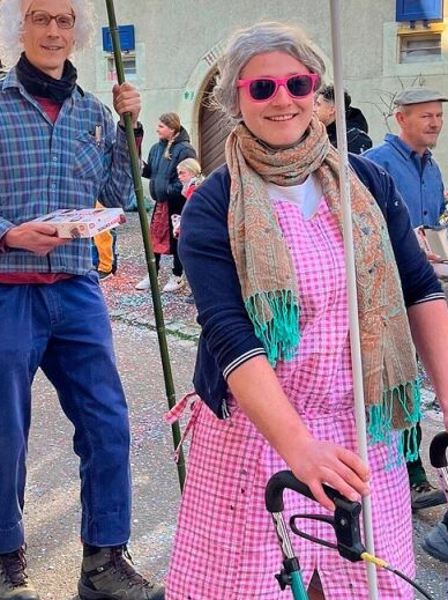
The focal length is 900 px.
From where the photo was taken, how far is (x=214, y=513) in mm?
2065

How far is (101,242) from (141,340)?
167 centimetres

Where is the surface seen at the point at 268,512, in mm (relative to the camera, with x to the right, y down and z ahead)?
(91, 443, 1942)

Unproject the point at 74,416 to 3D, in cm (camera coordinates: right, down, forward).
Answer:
(-52, 40, 316)

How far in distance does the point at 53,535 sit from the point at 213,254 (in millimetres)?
2115

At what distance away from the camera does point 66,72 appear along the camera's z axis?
10.1 feet

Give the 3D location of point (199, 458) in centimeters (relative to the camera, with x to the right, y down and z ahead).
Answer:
(-6, 36, 210)

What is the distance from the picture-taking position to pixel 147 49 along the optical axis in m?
13.1

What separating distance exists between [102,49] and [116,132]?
36.0ft

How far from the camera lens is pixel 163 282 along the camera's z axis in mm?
8946

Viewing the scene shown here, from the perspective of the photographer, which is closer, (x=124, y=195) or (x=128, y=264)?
(x=124, y=195)

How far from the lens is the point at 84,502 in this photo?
319 cm

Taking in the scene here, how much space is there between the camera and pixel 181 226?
1951mm

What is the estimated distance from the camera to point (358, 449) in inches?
75.7

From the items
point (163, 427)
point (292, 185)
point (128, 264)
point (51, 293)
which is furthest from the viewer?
point (128, 264)

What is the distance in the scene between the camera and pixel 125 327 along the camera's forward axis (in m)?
7.22

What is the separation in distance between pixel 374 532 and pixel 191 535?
0.41 meters

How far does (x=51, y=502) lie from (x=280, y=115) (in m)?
2.55

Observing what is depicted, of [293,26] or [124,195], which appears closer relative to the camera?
[293,26]

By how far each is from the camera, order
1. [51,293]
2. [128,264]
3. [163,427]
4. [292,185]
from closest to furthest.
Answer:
[292,185], [51,293], [163,427], [128,264]

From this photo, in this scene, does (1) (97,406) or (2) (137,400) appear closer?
(1) (97,406)

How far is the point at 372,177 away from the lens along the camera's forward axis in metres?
2.10

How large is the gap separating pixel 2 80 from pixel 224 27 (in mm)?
9866
